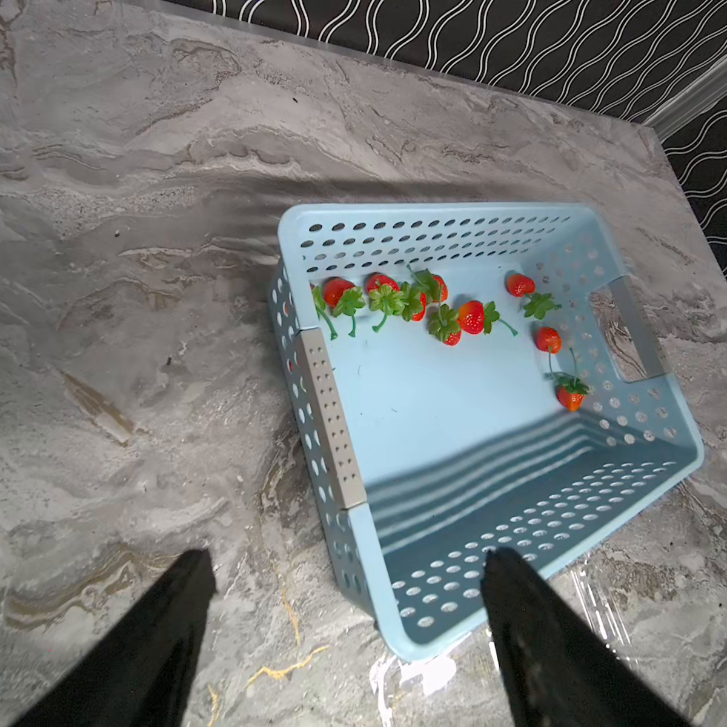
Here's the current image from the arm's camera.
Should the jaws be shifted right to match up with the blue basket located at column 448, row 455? yes
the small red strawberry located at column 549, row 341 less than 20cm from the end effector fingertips no
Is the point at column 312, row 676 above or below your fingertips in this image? below
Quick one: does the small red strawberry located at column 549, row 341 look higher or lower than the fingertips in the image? higher
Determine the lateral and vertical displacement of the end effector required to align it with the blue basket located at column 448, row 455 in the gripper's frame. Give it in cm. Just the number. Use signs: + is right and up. [7.3, -12.3]
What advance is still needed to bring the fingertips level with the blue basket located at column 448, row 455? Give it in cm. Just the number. 18.0
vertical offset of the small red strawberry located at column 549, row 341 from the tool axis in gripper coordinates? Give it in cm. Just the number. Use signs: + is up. -8.3
